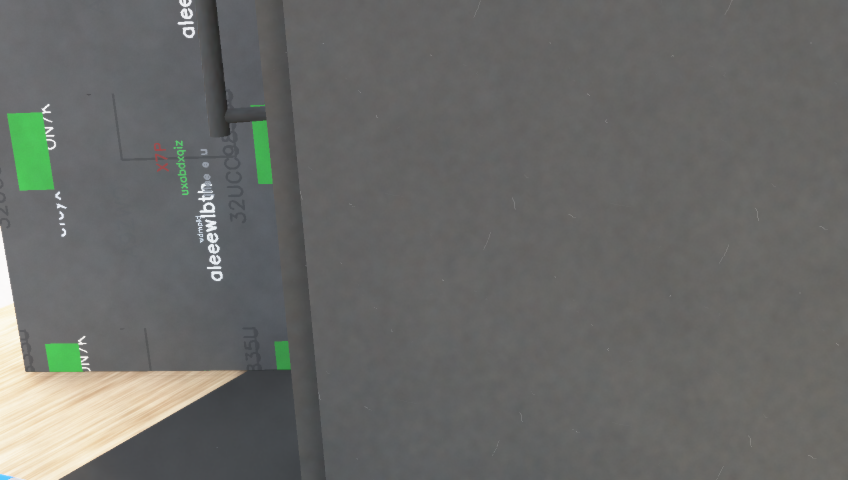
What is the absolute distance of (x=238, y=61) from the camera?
0.764 metres

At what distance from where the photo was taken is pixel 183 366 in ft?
2.744

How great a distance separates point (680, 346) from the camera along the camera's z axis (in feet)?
1.557

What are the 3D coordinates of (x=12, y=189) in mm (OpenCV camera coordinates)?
(-278, -34, 808)

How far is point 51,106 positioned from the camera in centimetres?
78.7

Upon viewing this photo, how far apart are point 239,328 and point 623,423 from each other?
1.282 ft

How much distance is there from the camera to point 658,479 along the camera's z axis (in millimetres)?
496

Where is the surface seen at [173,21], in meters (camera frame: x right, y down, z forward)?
(-0.160, -0.139, 0.761)

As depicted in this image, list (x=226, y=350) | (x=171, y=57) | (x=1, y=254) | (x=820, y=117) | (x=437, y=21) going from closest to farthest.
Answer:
(x=820, y=117) → (x=437, y=21) → (x=171, y=57) → (x=226, y=350) → (x=1, y=254)

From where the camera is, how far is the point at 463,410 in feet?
1.697

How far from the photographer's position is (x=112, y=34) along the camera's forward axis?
0.767 metres

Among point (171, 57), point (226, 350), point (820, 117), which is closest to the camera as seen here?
point (820, 117)

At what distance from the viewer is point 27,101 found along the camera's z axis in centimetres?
78.8

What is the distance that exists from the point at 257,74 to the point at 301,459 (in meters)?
0.299

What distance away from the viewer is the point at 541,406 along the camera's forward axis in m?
0.504

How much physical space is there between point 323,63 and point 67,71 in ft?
1.144

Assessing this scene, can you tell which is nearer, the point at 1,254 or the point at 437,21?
the point at 437,21

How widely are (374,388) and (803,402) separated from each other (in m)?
0.182

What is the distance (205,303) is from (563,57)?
0.433 metres

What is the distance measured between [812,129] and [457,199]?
5.53 inches

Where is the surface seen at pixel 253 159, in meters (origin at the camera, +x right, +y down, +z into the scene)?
(-0.112, -0.053, 0.784)

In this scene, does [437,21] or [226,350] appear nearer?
[437,21]
